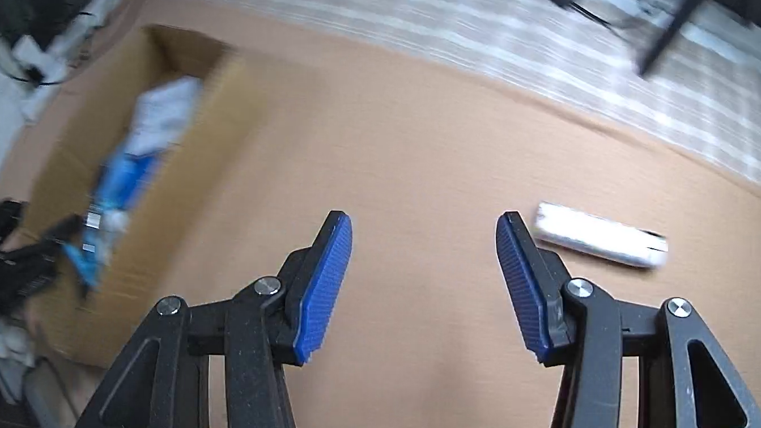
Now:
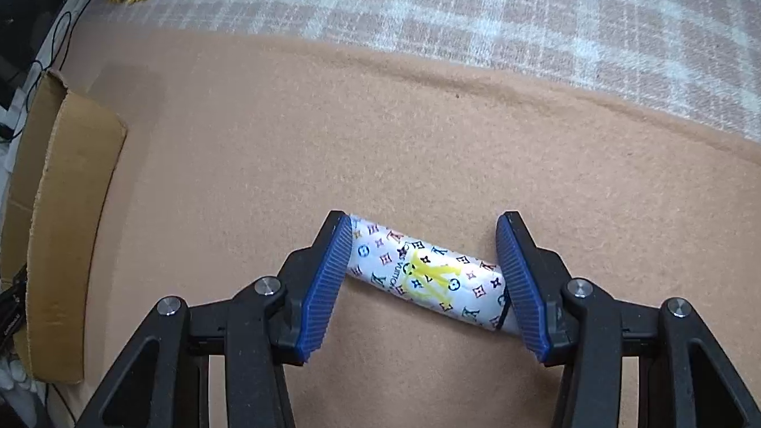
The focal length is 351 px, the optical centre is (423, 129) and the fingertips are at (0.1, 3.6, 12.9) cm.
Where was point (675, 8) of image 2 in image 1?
[708, 101]
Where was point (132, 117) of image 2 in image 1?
[280, 98]
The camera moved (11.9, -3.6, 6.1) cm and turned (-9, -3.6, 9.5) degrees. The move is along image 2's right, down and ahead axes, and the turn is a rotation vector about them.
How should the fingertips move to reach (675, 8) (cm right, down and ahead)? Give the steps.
In image 1: (708, 101)
Lens distortion: too large to triangulate
Estimated depth ≈ 14.3 cm
Right of the camera ≈ 13.5 cm
Down from the camera ≈ -6.4 cm
Offset = (right, down, depth) - fingertips = (13.5, -6.4, 14.3) - (0.1, 3.6, 12.9) = (13.4, -10.0, 1.4) cm
Between the fingers? no
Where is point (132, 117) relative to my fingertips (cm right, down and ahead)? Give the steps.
In image 1: (280, 98)
Lens distortion: too large to triangulate
Estimated depth ≈ 20.3 cm
Right of the camera ≈ -22.6 cm
Down from the camera ≈ -1.0 cm
Offset = (right, down, depth) - fingertips = (-22.6, -1.0, 20.3) - (0.1, 3.6, 12.9) = (-22.7, -4.6, 7.4) cm
Between the fingers? no
